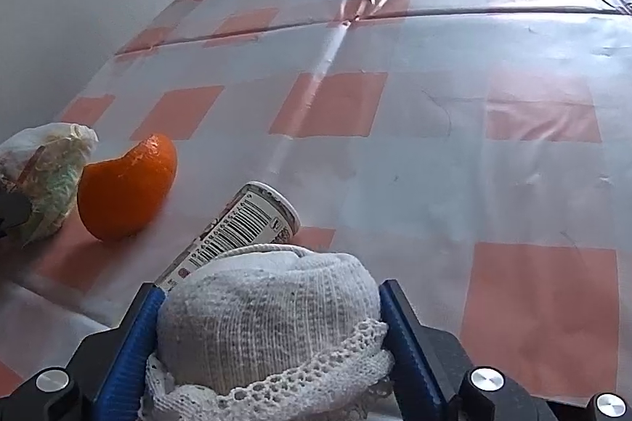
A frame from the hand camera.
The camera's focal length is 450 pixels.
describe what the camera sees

A gripper with blue pads holds a white knit item over a shiny checkered table cover, with a small cylindrical container, a piece of orange peel and a crumpled wrapper off to the left.

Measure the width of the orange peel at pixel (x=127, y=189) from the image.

1.5 inches

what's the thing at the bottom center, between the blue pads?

It's a bundled white knit cloth item with a lacy edge, maybe a sock.

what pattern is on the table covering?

It has a checkered pattern of reddish-pink and whitish squares.

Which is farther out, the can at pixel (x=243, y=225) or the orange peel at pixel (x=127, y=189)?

the orange peel

